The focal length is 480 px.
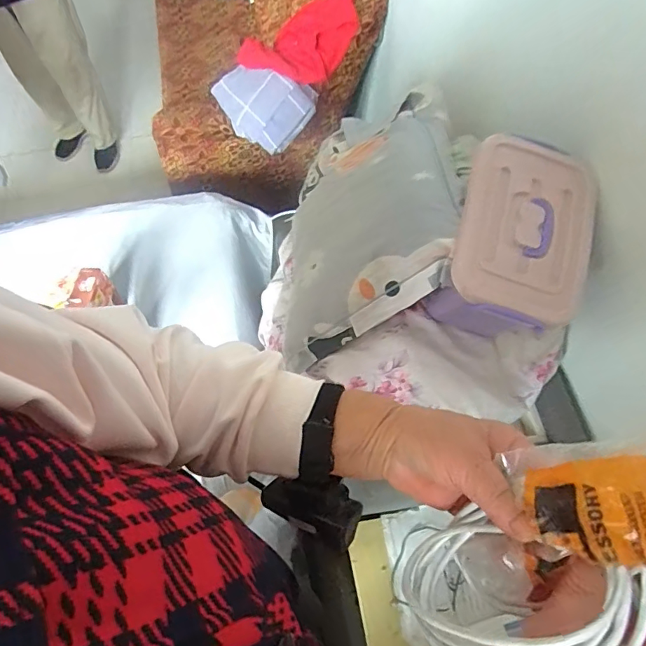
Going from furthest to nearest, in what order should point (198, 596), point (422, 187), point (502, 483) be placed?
point (422, 187) > point (502, 483) > point (198, 596)

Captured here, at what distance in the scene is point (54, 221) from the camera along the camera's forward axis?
1254mm

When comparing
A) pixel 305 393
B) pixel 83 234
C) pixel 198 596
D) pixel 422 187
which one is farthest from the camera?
pixel 83 234

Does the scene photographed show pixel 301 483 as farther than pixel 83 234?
No

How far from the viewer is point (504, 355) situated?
2.514 feet

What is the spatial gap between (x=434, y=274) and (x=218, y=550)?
0.529 meters

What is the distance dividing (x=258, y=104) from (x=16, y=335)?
131.2cm

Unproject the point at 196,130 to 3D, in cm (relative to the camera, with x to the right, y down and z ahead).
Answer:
(-36.0, -53.8, 136.3)

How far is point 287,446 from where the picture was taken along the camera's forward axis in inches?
12.02

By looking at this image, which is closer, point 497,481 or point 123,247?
point 497,481

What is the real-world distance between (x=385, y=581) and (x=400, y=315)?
1.390 ft

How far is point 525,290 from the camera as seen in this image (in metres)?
0.662

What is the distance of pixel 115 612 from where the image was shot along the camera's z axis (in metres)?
0.162

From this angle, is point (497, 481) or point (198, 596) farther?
point (497, 481)

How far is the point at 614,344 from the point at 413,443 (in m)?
0.648

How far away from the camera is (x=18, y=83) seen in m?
1.611

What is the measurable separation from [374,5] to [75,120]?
106.9 centimetres

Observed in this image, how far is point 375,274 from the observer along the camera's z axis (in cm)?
72.8

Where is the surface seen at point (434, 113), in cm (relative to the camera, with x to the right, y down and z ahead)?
(19.5, -37.0, 90.0)

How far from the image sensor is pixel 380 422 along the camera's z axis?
0.303 metres

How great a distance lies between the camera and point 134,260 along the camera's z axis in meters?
1.296

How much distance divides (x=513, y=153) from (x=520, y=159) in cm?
1.3

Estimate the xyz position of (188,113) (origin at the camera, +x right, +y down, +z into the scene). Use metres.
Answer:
(-0.382, -0.586, 1.367)
